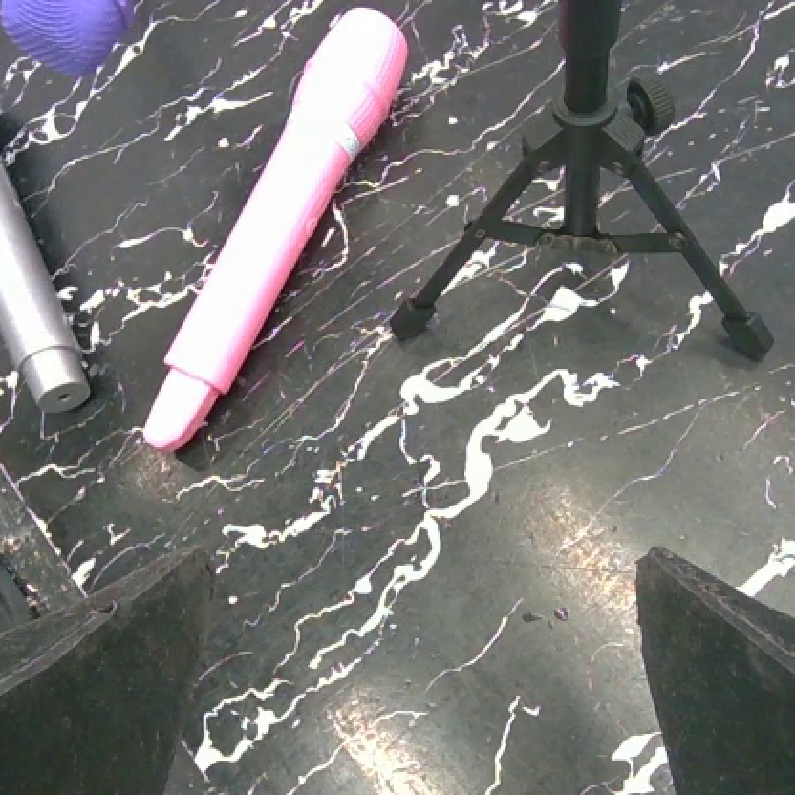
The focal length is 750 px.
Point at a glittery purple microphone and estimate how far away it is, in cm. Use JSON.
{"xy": [71, 37], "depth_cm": 31.2}
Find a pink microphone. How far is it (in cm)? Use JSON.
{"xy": [352, 75], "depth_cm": 35.6}
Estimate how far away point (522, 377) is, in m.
0.339
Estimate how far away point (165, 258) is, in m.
0.392
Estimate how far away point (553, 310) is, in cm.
34.6
